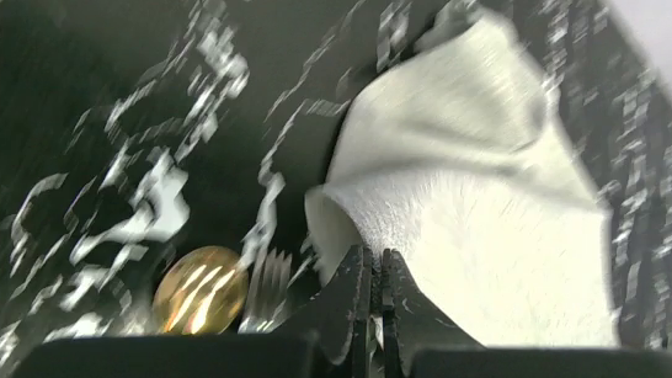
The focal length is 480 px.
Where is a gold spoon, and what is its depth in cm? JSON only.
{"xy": [201, 296], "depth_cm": 21.5}
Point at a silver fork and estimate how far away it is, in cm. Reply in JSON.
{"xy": [266, 308], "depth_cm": 25.8}
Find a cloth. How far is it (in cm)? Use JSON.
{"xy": [454, 172], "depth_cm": 31.8}
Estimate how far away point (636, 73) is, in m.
0.61
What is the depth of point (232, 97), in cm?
25.2
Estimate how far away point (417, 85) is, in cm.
32.0
